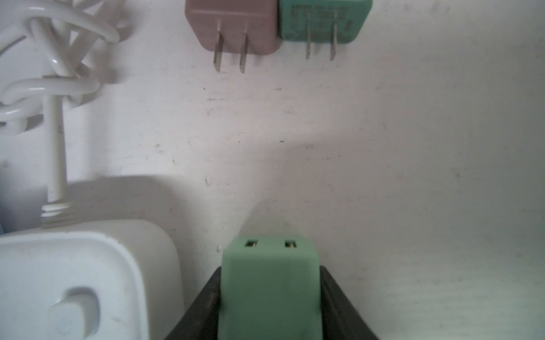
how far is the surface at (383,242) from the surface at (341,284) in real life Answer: 1.2 in
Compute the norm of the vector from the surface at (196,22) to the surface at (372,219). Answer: 4.9 in
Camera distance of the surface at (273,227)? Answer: 4.0 in
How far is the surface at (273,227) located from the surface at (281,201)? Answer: 0.5 in
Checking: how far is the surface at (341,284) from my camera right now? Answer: 3.9 in
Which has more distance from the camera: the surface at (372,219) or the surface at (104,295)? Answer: The surface at (372,219)
